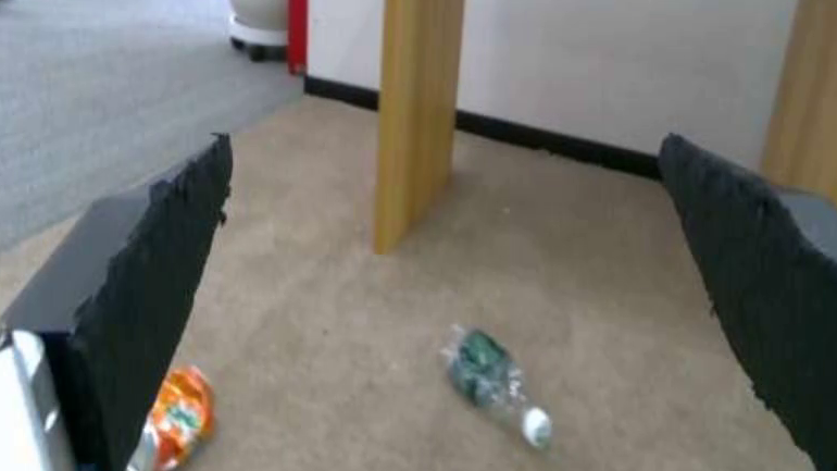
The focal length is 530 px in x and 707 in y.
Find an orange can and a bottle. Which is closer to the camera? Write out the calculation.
Orange can: at (175, 422), depth ≈ 56.9 cm
Bottle: at (495, 383), depth ≈ 65.6 cm
Comparison: 56.9 < 65.6
Answer: orange can
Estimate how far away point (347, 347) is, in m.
0.755
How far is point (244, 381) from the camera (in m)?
0.687
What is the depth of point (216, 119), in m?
1.465
